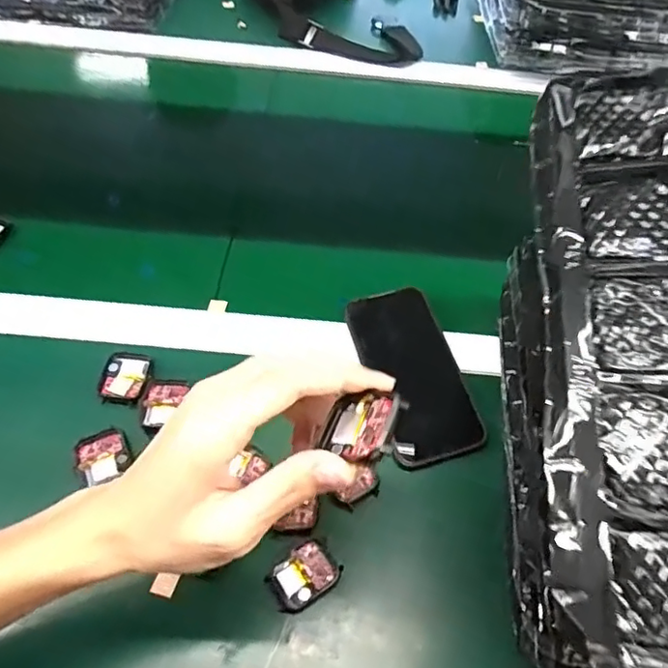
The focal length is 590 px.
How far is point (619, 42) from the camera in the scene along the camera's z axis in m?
0.75

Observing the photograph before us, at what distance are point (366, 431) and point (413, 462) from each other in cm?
21.0

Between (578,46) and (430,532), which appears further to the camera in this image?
(578,46)

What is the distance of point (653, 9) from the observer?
694mm

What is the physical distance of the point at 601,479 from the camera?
0.782ft

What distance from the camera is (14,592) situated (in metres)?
0.31

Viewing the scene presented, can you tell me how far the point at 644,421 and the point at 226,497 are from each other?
19.0 cm

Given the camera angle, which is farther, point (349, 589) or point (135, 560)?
point (349, 589)

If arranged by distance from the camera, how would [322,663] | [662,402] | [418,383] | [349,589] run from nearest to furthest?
[662,402] < [322,663] < [349,589] < [418,383]

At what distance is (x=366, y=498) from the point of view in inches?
18.13

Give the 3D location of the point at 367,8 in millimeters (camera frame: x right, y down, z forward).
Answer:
(55, -526, 937)

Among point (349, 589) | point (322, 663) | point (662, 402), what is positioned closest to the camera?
point (662, 402)

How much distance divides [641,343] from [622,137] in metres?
0.12

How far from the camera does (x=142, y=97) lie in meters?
1.17

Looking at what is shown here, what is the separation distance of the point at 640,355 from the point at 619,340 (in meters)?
0.01

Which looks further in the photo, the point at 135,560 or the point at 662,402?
the point at 135,560

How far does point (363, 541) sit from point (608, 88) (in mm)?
350

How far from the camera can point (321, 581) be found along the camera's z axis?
42.3 centimetres

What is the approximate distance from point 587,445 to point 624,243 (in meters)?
0.10

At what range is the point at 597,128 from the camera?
0.982 feet

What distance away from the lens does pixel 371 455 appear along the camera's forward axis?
0.26m

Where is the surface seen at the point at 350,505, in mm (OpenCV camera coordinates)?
(13, 129, 455)

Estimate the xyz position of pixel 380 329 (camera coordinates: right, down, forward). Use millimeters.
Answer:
(42, -4, 520)
